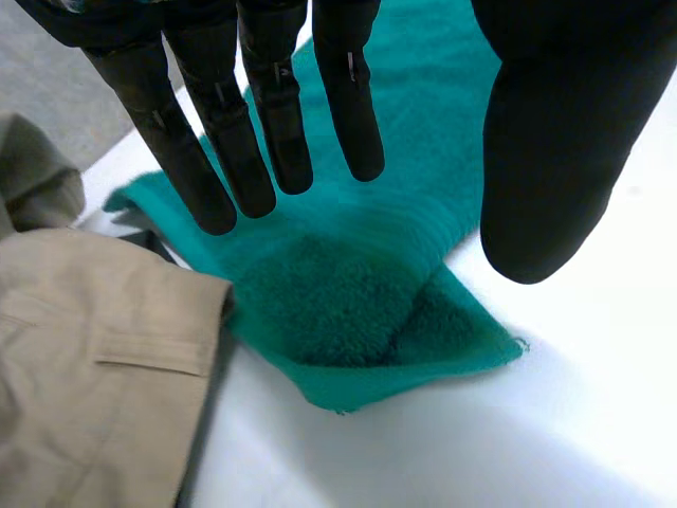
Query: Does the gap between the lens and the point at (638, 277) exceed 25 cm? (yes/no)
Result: No
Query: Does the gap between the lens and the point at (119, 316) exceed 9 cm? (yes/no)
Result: Yes
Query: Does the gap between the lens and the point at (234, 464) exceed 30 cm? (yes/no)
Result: No
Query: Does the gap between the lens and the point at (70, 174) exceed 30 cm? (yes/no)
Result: Yes
